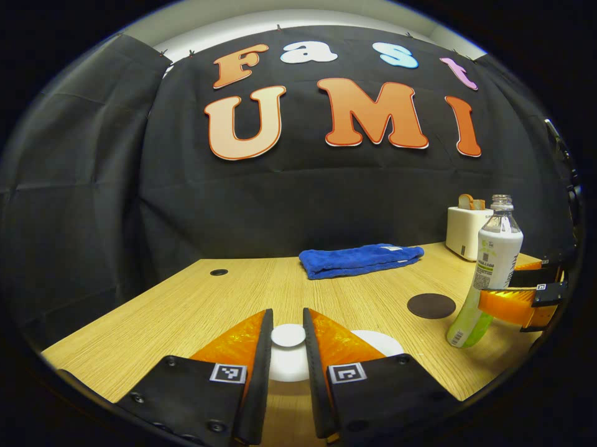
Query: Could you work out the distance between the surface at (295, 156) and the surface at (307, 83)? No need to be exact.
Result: 364 millimetres
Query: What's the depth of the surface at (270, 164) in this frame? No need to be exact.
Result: 648 millimetres
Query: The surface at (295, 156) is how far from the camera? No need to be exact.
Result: 635 millimetres
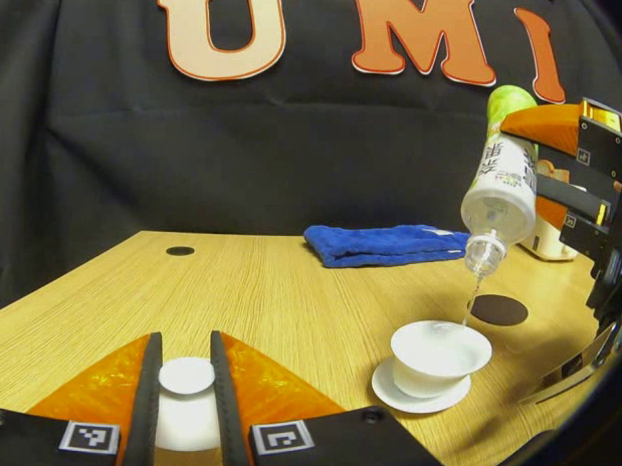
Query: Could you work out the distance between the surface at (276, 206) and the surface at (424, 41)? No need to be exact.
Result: 585 millimetres
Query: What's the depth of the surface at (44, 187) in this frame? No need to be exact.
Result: 553 millimetres
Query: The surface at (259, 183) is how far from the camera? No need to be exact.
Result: 712 millimetres
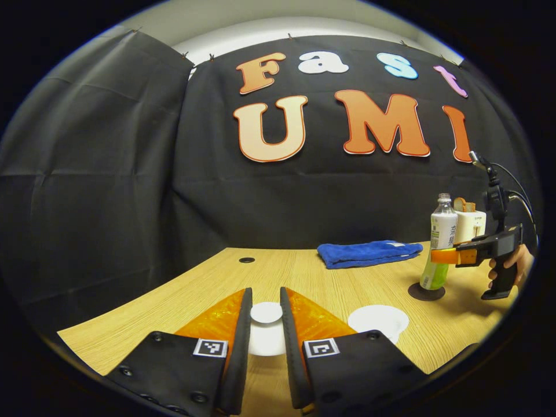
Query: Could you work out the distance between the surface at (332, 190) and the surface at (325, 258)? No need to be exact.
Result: 290 millimetres
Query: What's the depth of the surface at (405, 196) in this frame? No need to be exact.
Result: 607 millimetres
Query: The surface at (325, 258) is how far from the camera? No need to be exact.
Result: 574 millimetres
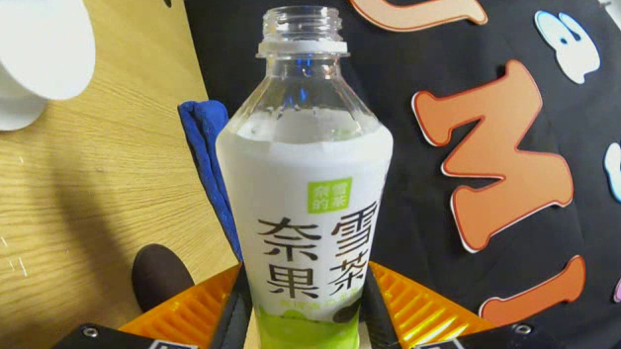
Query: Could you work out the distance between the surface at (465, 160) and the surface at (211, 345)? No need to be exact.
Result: 547 millimetres
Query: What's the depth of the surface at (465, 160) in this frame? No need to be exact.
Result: 526 millimetres
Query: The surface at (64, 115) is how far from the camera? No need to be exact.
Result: 163 millimetres
